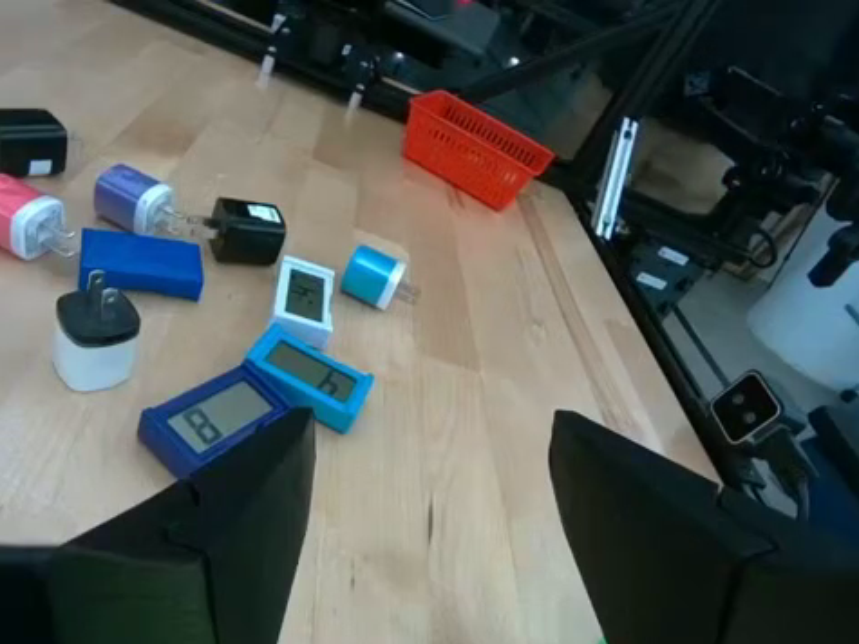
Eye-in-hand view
(1) If the photo were flipped upside down, which of the black plug cube at x=18, y=134 or the dark blue block at x=147, y=263 would end up nearer the top edge?
Solution: the dark blue block
(2) Tapping the black plug cube at x=18, y=134 on its right side as the camera sees it: will that move the black plug cube at x=18, y=134 away from the dark blue block at x=147, y=263?
Solution: yes
(3) Pulling a string tight with the black plug cube at x=18, y=134 as the anchor and the dark blue block at x=147, y=263 as the far end, which way does it stretch in the image, left or right?
Solution: right
(4) If you cropped rows off the top of the photo one at a time, which of the black plug cube at x=18, y=134 or the dark blue block at x=147, y=263 would disappear first?
Solution: the black plug cube
